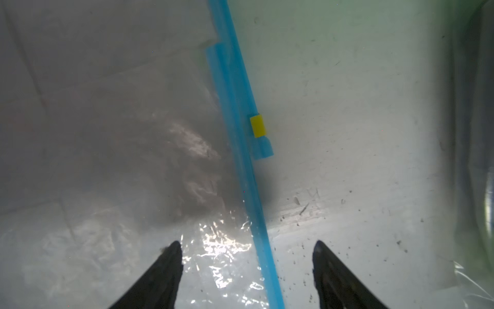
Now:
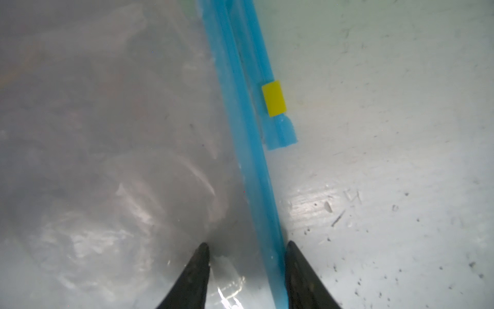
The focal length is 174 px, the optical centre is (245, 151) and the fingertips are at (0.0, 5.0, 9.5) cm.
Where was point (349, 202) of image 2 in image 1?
[311, 197]
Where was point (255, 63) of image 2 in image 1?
[246, 103]
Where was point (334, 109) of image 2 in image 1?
[298, 133]
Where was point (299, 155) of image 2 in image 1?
[275, 164]
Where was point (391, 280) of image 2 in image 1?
[343, 254]
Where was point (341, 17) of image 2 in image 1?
[302, 73]
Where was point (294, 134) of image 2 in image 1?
[271, 149]
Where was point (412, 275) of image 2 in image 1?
[357, 251]
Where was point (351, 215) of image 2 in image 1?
[313, 207]
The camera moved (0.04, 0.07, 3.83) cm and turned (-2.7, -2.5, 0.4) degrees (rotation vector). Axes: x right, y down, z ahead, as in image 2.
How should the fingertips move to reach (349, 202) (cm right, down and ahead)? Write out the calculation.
In image 1: (311, 197)
Lens distortion: small
Without the rotation = (311, 197) rotated by (2.7, 2.5, -0.4) degrees = (319, 189)
Parallax in x = 319 - 349 = -30 px
Pixels from centre = 319 - 245 = 74 px
Depth = (focal length * move right - pixels from centre * move ahead) / parallax = (174 * 0.04 - 74 * 3.83) / (-30) = (6.96 - 283.42) / (-30) = -276.46 / (-30) = 9.2 cm
Right of the camera ≈ 5.5 cm
Down from the camera ≈ 2.5 cm
From the fingertips = (right, down, depth) - fingertips = (5.5, 2.5, 9.2) - (0.0, 5.0, 9.5) = (5.5, -2.5, -0.3) cm
Between the fingers? no
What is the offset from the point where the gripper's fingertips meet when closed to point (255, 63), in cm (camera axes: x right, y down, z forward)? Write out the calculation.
In image 1: (246, 103)
Lens distortion: small
Without the rotation = (246, 103) rotated by (2.7, 2.5, -0.4) degrees = (253, 94)
Parallax in y = 94 - 63 = 31 px
Pixels from centre = 94 - 151 = -57 px
Depth = (focal length * move down - pixels from centre * move ahead) / parallax = (174 * 0.07 - (-57) * 3.83) / 31 = (12.18 - (-218.31)) / 31 = 230.49 / 31 = 7.4 cm
Right of the camera ≈ 0.4 cm
Down from the camera ≈ -3.5 cm
From the fingertips = (right, down, depth) - fingertips = (0.4, -3.5, 7.4) - (0.0, 5.0, 9.5) = (0.4, -8.5, -2.1) cm
Between the fingers? no
